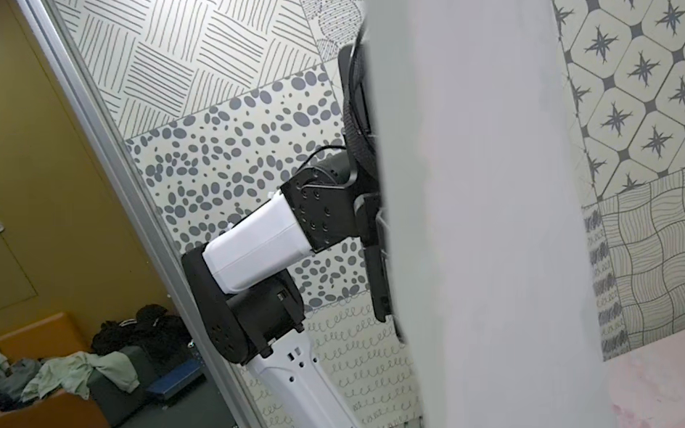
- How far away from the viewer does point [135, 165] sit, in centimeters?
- The depth of point [135, 165] is 82.4 cm.
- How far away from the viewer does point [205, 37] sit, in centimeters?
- The depth of point [205, 37] is 77.4 cm.
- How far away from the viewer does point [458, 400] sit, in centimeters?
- The depth of point [458, 400] is 8.4 cm.
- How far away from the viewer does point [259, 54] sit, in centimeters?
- The depth of point [259, 54] is 76.9 cm.
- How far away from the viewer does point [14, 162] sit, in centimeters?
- The depth of point [14, 162] is 394.3 cm.
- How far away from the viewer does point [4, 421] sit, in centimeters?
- The depth of point [4, 421] is 361.7 cm.
